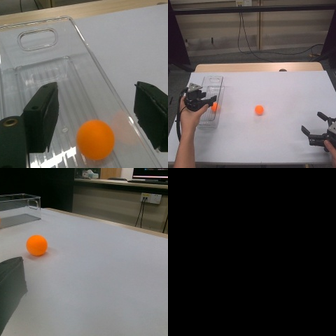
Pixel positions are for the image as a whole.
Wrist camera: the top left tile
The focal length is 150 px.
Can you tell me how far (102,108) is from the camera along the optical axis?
0.696ft

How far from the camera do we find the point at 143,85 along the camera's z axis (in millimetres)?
93

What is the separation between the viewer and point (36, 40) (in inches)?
11.06

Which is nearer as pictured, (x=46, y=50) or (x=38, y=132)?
(x=38, y=132)

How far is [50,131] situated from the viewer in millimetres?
84

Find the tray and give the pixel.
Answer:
(38, 34)

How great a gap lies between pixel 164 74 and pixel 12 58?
24.7 cm

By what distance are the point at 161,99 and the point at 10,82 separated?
211mm

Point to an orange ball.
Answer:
(95, 138)

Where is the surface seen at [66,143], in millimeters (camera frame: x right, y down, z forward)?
(-21, 71, 182)

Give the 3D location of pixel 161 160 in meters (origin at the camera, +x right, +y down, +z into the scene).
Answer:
(0.091, 0.090, 0.178)

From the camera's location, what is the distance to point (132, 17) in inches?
13.89

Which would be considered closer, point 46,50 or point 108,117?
point 108,117

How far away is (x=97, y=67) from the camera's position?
0.522 ft

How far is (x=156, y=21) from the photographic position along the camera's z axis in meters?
0.350

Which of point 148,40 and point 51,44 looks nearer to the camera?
point 51,44

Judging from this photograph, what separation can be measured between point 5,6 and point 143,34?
1.641 meters

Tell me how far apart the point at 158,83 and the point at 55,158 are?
189 millimetres

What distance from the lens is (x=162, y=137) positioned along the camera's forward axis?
0.072m
